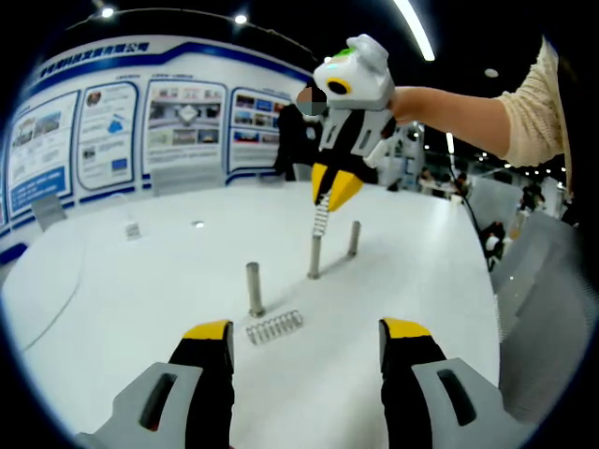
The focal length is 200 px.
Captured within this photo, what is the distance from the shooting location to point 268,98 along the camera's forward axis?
2.171 metres

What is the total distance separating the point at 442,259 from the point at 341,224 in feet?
0.841

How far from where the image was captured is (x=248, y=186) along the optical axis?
3.527 ft

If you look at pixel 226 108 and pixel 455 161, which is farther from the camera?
pixel 455 161

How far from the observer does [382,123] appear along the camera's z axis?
175 mm

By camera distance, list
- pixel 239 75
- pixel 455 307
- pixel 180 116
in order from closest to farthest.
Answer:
pixel 455 307 → pixel 180 116 → pixel 239 75

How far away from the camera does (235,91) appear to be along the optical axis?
1829mm

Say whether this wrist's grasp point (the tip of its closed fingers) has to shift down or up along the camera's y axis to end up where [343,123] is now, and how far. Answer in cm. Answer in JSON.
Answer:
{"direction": "up", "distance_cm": 18.5}

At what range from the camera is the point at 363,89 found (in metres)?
0.154

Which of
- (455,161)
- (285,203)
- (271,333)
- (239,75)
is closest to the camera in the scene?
(271,333)

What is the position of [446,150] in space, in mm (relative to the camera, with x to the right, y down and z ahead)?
(2993, -1650, 3095)

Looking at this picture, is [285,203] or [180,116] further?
[180,116]

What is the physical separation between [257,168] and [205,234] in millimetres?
2211

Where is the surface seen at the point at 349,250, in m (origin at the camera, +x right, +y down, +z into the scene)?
(0.077, 0.034, 0.321)

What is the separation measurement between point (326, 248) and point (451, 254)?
0.888 feet

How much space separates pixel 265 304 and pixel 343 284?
4.00 inches

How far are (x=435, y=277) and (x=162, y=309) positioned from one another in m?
0.369

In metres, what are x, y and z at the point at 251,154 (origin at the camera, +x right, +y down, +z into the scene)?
(-0.639, -0.925, 2.286)

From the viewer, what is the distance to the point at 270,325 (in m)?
0.167

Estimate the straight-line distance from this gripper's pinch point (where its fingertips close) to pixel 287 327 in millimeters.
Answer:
66

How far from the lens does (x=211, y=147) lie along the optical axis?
1891mm

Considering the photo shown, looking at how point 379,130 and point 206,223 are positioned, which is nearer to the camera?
point 379,130

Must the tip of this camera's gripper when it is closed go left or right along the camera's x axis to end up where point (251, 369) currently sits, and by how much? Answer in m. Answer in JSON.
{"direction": "left", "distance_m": 0.043}

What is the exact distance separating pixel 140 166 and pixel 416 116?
6.973 feet

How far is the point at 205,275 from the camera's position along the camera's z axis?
0.238 m

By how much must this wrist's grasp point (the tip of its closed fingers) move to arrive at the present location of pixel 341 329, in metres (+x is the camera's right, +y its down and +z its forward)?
(0.033, 0.036, 0.053)

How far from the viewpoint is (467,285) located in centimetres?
22.2
